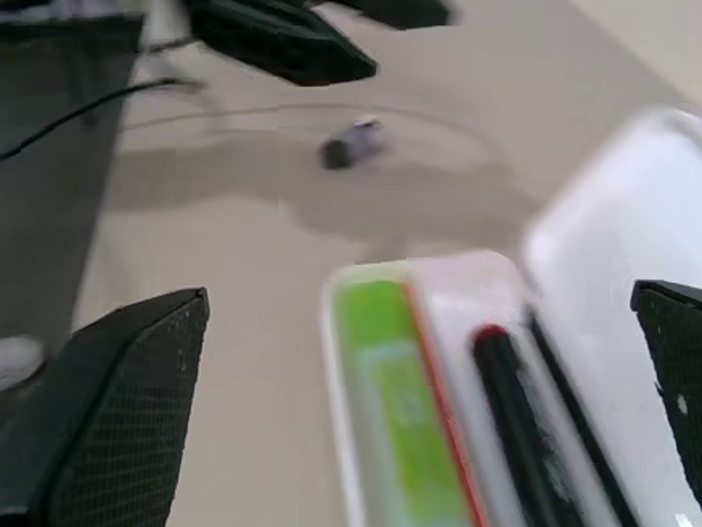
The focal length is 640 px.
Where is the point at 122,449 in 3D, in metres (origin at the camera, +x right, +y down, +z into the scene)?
(-0.024, 0.020, 0.068)

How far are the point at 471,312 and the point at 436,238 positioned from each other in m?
0.058

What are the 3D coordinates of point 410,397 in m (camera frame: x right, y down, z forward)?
(0.022, 0.049, 0.231)

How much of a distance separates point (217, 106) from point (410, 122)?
0.417 ft

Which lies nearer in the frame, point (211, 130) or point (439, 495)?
point (439, 495)

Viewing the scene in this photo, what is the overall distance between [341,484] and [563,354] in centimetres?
9.5

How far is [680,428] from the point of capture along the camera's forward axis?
87 mm

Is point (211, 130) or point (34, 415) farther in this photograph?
point (211, 130)

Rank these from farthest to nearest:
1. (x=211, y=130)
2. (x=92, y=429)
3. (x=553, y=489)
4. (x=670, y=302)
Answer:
1. (x=211, y=130)
2. (x=553, y=489)
3. (x=670, y=302)
4. (x=92, y=429)

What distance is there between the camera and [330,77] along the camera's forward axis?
250 millimetres

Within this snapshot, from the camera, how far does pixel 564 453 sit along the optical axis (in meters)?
0.224

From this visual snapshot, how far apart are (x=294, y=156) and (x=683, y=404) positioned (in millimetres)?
310

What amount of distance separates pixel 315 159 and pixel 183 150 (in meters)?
0.082

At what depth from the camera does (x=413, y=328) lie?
25.4 cm

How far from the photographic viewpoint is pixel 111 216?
1.130 feet

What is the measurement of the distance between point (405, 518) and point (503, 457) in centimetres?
4.0

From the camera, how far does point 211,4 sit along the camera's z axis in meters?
0.246

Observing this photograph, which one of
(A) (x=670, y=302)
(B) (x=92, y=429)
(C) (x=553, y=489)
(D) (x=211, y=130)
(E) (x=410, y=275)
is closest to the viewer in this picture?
(B) (x=92, y=429)

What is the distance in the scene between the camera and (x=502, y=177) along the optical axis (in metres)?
0.352

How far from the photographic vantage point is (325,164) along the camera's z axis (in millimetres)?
367

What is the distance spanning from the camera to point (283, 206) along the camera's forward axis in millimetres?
341

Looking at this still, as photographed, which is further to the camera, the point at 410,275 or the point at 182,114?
the point at 182,114

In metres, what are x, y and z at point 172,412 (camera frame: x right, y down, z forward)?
(-0.023, 0.020, 0.084)
